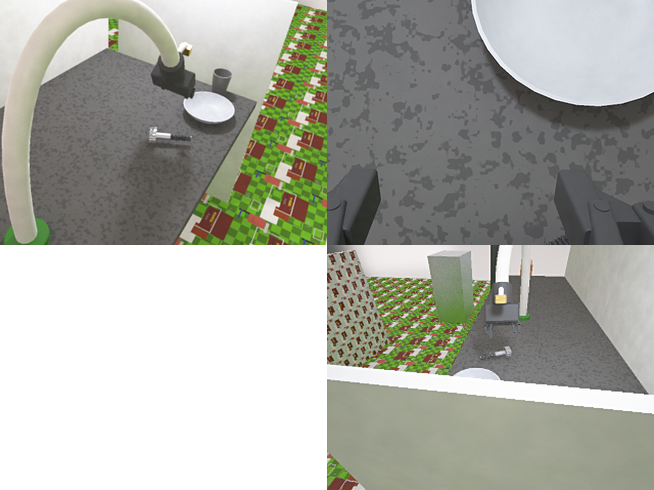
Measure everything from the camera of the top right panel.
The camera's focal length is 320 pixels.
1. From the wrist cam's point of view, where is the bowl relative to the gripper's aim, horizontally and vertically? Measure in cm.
Right: 9.6 cm, up: 3.7 cm
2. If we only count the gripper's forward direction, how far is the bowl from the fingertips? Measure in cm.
Approximately 17.2 cm
